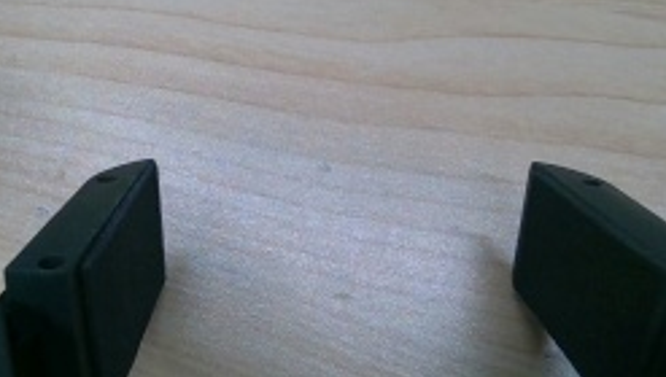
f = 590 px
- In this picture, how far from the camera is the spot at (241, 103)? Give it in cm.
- 12.4 centimeters
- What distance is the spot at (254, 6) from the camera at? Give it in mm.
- 137 millimeters
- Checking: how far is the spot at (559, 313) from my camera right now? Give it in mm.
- 85 millimeters
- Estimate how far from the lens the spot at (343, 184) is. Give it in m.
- 0.117 meters
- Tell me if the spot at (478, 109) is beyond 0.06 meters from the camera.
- yes
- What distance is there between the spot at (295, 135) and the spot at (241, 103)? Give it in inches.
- 0.6 inches
